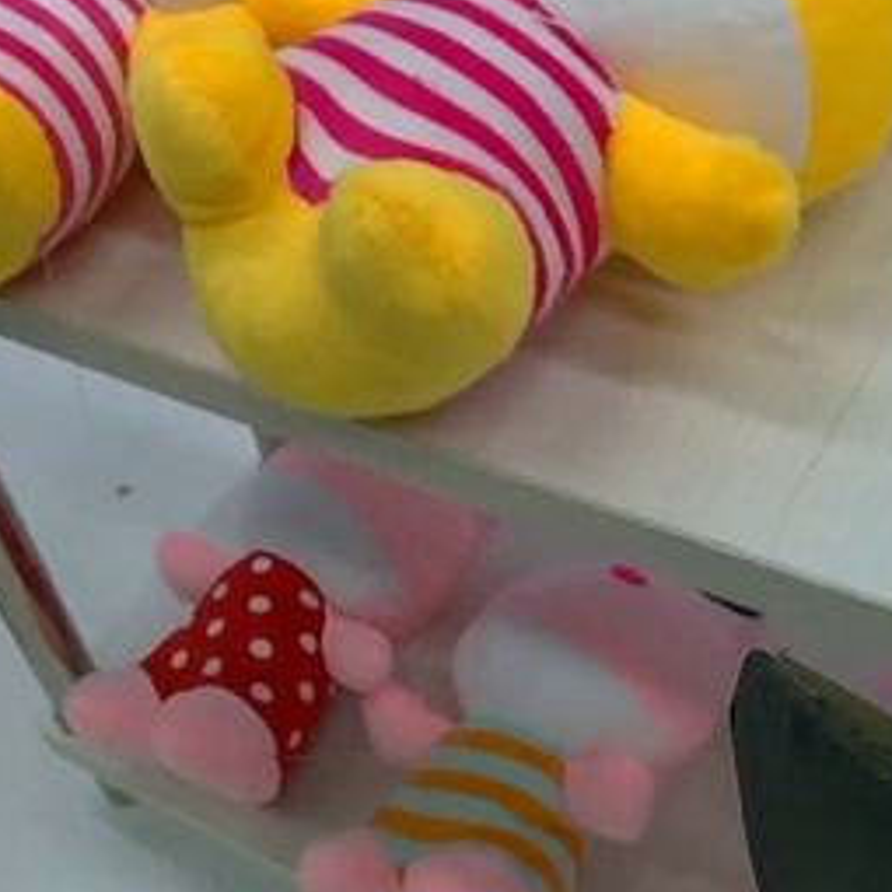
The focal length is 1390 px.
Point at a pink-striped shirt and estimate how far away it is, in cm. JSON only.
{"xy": [456, 75], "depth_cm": 26.2}
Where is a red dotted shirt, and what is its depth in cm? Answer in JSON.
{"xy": [246, 641], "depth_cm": 53.1}
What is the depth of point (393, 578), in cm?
54.0
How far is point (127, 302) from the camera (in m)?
0.337
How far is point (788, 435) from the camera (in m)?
0.275
